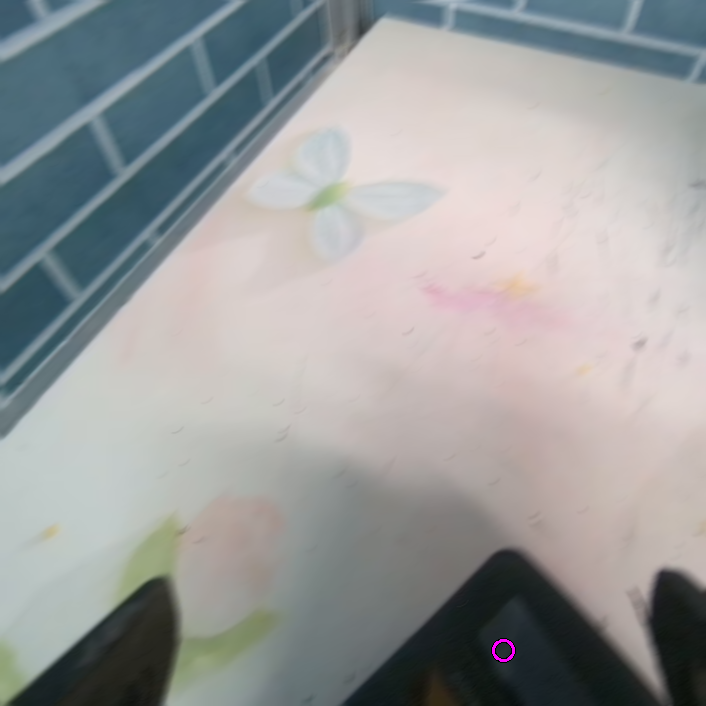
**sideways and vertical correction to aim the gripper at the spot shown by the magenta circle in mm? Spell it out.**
twenty-six millimetres to the right / forty-nine millimetres down

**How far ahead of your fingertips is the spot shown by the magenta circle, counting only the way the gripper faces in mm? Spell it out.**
eighteen millimetres

